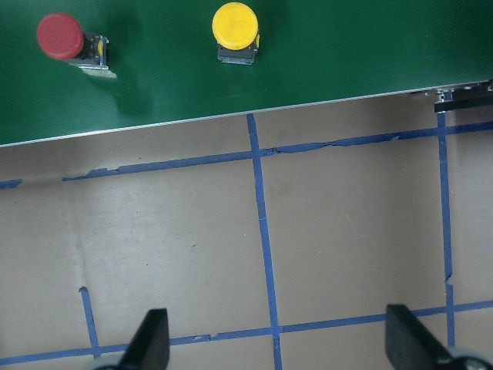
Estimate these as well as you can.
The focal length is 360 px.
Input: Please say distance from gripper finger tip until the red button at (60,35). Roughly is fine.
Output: Looks like 29 cm.
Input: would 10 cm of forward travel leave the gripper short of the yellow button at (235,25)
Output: yes
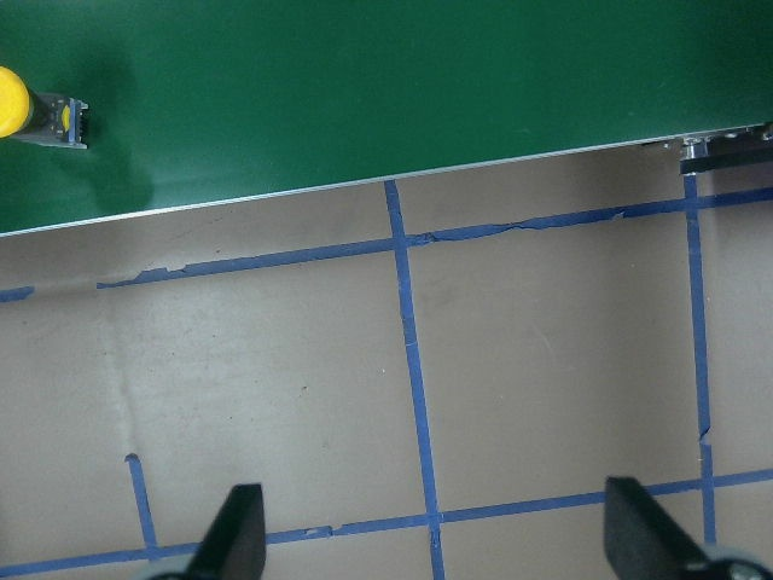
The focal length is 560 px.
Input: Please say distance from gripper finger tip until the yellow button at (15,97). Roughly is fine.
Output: Looks like 31 cm.
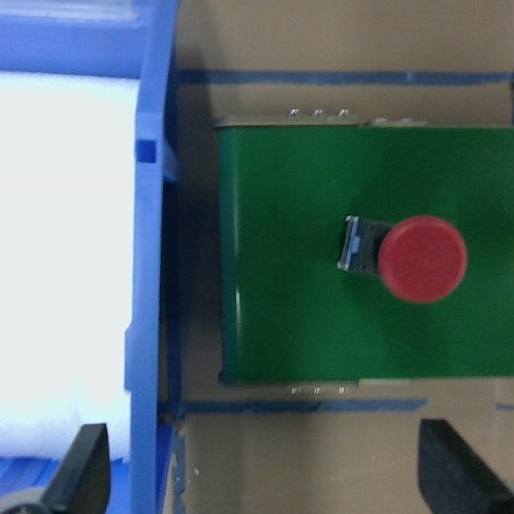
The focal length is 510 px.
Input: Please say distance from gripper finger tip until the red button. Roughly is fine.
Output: Looks like 14 cm.
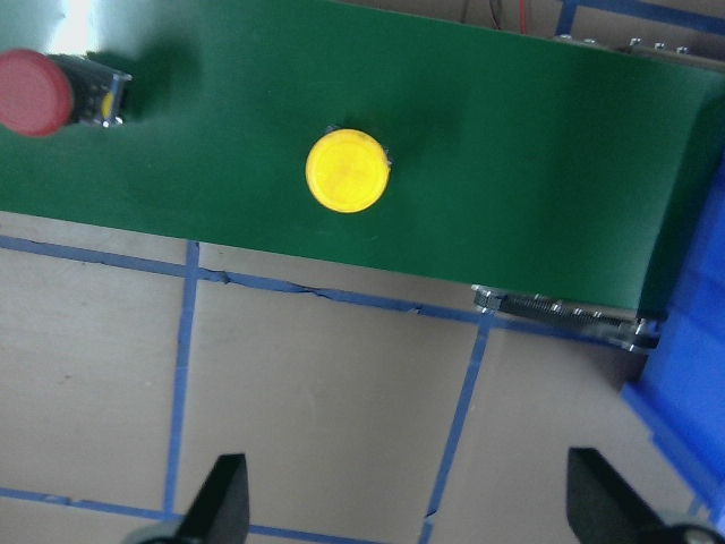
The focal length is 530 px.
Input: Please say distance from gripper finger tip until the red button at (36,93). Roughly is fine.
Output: Looks like 24 cm.
